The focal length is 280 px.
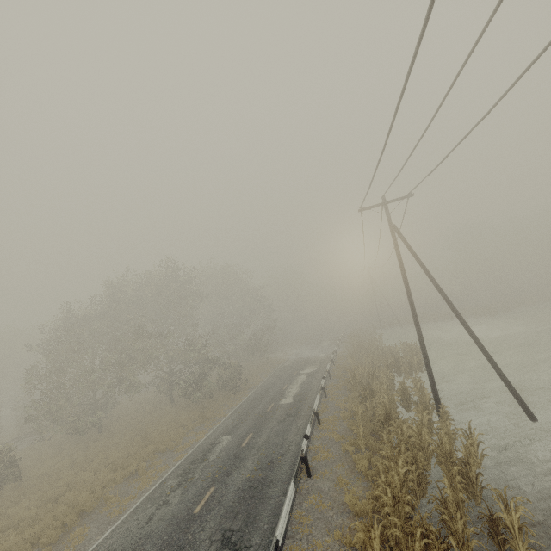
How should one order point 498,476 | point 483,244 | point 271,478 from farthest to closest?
point 483,244 → point 271,478 → point 498,476

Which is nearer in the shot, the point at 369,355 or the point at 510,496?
the point at 510,496

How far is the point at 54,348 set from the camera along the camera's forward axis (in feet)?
78.4

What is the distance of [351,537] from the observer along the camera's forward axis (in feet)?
27.9

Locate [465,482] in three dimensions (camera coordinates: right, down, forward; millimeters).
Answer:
(5782, 6306, 8391)

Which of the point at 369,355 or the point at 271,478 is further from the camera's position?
the point at 369,355

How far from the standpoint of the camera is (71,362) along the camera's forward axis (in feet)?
76.1

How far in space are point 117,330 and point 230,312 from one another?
16805 millimetres

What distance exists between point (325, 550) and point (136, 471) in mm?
12955

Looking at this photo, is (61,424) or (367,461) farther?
(61,424)

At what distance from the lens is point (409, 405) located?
16422 millimetres

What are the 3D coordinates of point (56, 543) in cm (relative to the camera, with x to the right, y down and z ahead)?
(-899, 1100, 1130)

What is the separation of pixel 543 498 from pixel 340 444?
300 inches

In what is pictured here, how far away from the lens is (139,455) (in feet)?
56.1

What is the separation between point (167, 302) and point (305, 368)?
17280 millimetres

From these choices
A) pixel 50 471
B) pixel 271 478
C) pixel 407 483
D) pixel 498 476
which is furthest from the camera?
pixel 50 471

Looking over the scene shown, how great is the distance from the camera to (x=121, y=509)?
12695 millimetres

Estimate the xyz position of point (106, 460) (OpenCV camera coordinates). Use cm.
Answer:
(-1114, 1216, 1814)

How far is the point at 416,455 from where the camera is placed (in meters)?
10.3

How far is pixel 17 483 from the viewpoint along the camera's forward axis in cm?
1736

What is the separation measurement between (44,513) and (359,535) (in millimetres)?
16044

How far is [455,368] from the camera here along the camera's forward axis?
2300cm
